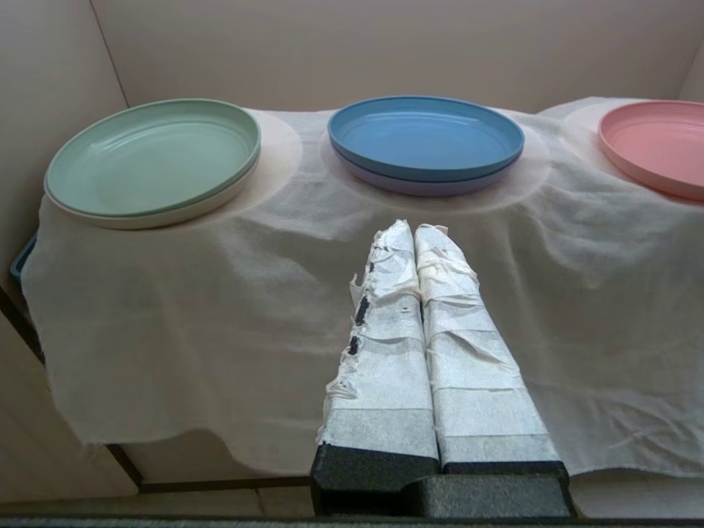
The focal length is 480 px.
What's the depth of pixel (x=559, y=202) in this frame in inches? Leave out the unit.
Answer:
17.3
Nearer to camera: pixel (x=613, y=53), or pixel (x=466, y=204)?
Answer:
pixel (x=466, y=204)
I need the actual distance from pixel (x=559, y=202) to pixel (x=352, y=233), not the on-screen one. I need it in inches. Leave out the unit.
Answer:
7.8
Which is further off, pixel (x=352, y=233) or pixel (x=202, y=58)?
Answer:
pixel (x=202, y=58)
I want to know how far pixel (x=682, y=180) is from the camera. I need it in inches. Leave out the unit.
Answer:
16.1
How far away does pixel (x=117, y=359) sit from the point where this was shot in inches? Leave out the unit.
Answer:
17.7
